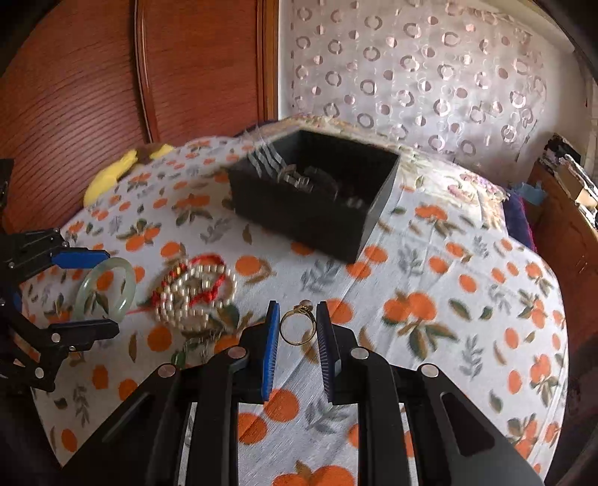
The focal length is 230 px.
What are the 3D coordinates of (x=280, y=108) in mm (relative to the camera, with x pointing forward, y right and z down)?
(2025, -183, -1477)

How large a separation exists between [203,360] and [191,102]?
3.397 ft

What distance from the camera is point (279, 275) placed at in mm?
175

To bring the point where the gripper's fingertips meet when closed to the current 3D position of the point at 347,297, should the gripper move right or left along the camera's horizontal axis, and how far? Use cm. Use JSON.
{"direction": "right", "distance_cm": 3.4}

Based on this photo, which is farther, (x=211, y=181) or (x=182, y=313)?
(x=211, y=181)

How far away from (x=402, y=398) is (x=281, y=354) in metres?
0.086

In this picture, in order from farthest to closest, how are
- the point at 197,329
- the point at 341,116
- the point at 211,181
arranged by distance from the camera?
the point at 341,116
the point at 211,181
the point at 197,329

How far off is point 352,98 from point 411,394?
84.81 inches

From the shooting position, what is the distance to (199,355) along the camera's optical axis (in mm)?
129

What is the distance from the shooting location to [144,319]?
0.143 meters

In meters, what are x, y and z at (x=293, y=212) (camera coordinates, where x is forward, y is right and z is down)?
(0.175, -0.003, -0.031)

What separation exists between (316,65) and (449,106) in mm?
1201

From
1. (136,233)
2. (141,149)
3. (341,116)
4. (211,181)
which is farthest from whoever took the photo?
(341,116)

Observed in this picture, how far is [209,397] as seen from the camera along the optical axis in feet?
0.181

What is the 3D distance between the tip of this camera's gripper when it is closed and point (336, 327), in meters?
0.036

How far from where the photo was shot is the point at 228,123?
3.317 ft

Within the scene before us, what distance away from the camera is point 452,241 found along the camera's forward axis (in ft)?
0.666

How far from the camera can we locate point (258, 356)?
0.079m

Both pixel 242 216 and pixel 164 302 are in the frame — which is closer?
pixel 164 302

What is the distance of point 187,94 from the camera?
71.7 centimetres

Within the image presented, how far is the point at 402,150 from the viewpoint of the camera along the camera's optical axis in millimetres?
1036

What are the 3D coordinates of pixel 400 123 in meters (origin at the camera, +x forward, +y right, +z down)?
(1.591, 0.863, -1.095)

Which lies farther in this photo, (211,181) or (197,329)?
(211,181)

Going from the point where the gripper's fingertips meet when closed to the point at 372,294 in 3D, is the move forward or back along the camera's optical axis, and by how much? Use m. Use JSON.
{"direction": "forward", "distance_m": 0.034}

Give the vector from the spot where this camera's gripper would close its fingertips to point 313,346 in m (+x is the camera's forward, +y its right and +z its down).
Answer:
(0.008, 0.009, 0.023)

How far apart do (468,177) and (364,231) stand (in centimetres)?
117.6
